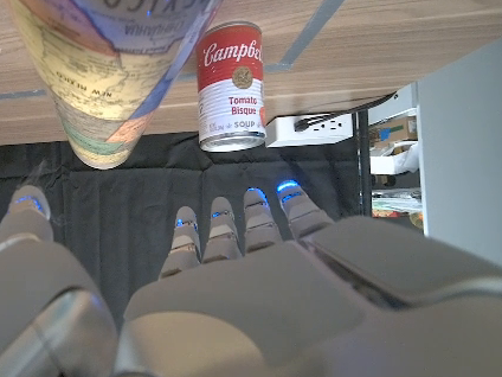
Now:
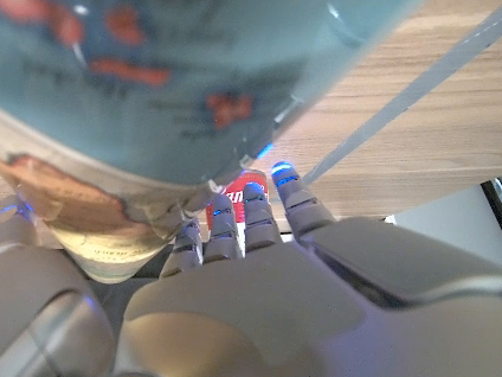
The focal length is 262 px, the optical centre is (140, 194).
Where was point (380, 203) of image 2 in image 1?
[391, 69]
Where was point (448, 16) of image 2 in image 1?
out of view
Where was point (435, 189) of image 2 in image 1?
[452, 45]
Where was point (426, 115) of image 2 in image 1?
out of view
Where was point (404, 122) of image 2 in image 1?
out of view
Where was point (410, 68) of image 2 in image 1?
out of view
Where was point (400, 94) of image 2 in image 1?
out of view
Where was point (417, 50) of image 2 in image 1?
out of view
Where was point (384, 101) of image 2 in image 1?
out of view
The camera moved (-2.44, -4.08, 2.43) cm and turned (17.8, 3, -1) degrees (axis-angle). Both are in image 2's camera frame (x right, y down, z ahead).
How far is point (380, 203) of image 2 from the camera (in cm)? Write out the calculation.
In image 1: (391, 69)
Lens distortion: small, but non-square pixels can throw off triangulation
Depth by eye ≈ 36.7 cm
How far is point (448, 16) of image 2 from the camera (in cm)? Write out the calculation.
In image 1: out of view, so can't triangulate
Depth by eye ≈ 11.9 cm
